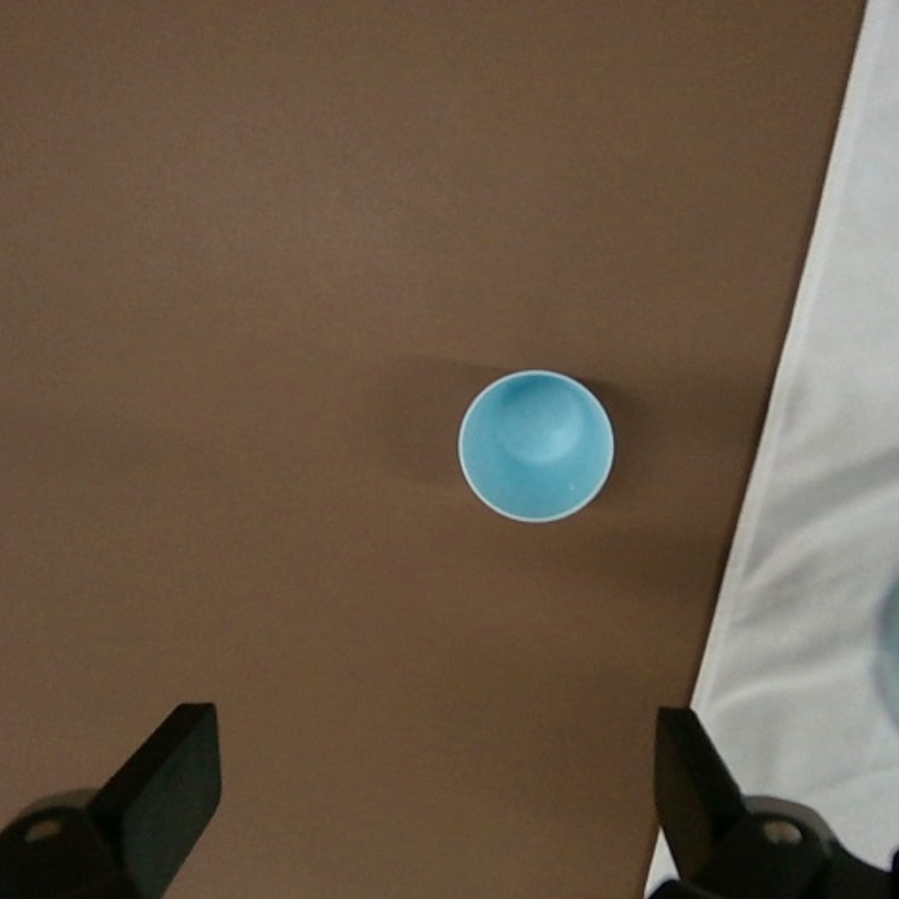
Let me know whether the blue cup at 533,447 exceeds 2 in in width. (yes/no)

Yes.

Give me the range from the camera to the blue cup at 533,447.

17.3 in.

